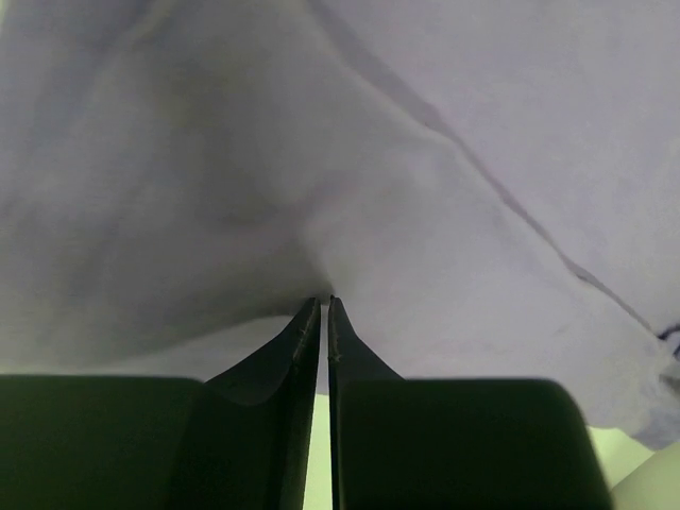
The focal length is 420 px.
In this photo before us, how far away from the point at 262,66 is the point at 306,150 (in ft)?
0.09

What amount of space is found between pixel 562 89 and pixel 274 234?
0.375ft

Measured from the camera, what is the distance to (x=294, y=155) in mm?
121

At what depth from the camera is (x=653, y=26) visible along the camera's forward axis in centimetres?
14.8

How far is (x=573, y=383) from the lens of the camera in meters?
0.32

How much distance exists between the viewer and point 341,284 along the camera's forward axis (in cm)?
15.8

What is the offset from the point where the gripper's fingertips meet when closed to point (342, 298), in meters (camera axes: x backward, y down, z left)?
(-0.013, -0.001, -0.007)

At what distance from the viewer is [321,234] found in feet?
0.46

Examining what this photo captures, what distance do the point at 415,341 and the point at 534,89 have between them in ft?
0.39

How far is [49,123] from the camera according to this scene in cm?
9.2

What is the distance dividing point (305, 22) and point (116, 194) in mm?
65

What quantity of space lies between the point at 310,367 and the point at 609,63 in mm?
153

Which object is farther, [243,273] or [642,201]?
[642,201]

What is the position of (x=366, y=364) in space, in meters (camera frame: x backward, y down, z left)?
(-0.088, 0.022, -0.005)

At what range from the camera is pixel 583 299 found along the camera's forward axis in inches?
9.76

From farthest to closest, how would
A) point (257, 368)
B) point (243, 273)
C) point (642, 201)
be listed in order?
point (642, 201) > point (243, 273) > point (257, 368)

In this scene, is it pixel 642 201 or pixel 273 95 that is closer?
pixel 273 95

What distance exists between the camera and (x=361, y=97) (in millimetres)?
119

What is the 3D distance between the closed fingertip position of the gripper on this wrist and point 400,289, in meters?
0.04

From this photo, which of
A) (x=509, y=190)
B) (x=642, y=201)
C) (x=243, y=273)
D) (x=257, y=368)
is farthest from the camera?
(x=642, y=201)

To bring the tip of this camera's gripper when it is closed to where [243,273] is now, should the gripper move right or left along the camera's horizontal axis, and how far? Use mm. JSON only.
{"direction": "left", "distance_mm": 25}

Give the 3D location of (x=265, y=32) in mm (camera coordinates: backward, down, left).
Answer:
(-99, -54, 18)

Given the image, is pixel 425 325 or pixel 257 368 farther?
pixel 425 325

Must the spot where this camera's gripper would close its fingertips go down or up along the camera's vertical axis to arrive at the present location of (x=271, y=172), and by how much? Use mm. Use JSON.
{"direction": "up", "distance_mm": 42}

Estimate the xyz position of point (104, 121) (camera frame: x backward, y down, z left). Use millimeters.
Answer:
(-96, -32, 55)

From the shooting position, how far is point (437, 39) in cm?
11.8

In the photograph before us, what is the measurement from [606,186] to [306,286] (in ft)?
0.49
